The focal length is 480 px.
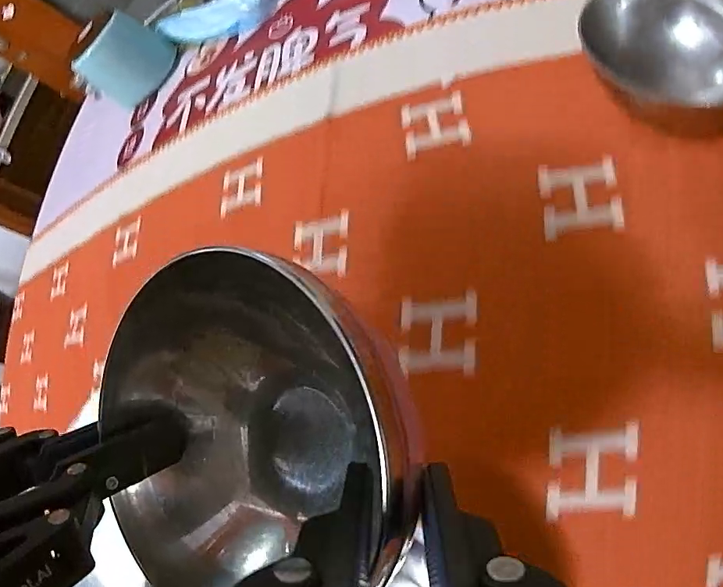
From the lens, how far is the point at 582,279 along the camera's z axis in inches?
9.17

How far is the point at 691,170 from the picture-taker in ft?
0.713

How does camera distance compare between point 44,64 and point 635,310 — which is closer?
point 635,310

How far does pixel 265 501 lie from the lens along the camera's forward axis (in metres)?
0.169

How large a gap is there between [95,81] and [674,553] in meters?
0.751

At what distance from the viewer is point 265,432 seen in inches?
6.94

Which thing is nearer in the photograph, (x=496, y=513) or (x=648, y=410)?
(x=648, y=410)

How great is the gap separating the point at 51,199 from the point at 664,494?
2.897 feet

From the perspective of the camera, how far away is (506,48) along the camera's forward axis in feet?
1.009

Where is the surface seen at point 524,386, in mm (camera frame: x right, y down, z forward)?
(83, 47, 231)

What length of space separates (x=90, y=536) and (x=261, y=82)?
43.7cm

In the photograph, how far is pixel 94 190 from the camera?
0.576 meters

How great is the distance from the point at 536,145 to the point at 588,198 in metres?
0.050

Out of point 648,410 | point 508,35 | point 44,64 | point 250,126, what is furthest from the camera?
point 44,64

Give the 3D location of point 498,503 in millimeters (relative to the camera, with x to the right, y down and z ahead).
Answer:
(69, 105, 218)

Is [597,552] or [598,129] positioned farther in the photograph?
[598,129]

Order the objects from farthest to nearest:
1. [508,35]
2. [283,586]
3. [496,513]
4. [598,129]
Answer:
[508,35] > [598,129] > [496,513] > [283,586]

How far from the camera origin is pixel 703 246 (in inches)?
8.01

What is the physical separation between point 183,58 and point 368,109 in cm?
38.8

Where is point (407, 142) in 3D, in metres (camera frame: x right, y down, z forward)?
(0.031, -0.106, 0.321)

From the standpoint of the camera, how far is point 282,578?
0.072 meters

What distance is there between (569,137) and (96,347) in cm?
47.0

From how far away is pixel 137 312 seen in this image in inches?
6.19
